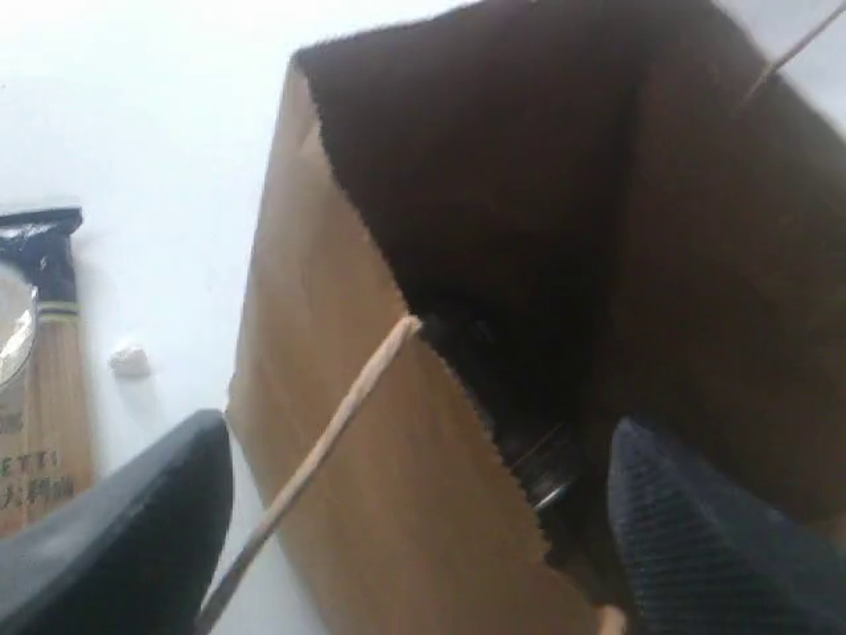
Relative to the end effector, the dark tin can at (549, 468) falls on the right.
